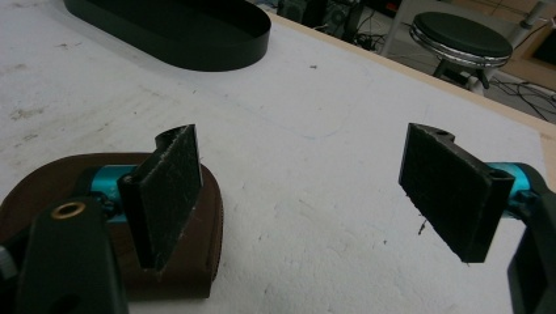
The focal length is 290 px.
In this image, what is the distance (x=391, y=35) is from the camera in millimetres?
1548

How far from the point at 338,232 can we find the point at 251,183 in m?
0.071

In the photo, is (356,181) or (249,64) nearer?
(356,181)

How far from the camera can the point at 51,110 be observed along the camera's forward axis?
233 millimetres

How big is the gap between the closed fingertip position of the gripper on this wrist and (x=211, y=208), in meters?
0.072

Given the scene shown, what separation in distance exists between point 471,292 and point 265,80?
0.254 m

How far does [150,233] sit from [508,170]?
102 mm

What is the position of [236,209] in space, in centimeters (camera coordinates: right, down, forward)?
(-2.7, 3.5, 19.3)

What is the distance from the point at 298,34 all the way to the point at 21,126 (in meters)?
0.332

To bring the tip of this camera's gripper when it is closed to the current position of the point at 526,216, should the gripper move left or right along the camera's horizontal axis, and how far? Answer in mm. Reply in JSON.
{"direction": "right", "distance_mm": 57}

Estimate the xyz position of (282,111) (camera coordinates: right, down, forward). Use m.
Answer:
(0.006, -0.044, 0.275)

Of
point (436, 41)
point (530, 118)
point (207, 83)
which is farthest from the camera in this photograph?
point (436, 41)

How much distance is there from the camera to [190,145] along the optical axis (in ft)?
0.330

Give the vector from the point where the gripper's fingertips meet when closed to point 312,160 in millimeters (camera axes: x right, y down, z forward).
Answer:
(21, -6, 124)

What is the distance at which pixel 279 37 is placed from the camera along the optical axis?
0.393m

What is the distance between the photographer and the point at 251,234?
182mm

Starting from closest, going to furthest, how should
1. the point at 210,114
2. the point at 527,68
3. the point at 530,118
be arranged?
the point at 210,114, the point at 530,118, the point at 527,68

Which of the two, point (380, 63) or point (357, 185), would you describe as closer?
point (357, 185)

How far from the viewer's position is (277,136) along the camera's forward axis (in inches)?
9.87

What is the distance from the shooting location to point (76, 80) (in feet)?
0.868

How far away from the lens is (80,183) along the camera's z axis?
0.080 metres

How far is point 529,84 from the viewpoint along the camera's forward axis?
6.100 feet

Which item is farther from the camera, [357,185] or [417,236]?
[357,185]

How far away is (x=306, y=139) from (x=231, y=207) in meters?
0.096

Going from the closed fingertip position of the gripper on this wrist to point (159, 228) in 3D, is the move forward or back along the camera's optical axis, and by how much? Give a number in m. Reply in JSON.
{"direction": "back", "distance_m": 0.034}

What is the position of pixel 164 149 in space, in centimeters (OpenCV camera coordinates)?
(-3.4, -0.2, 8.6)

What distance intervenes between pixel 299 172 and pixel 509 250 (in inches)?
6.29
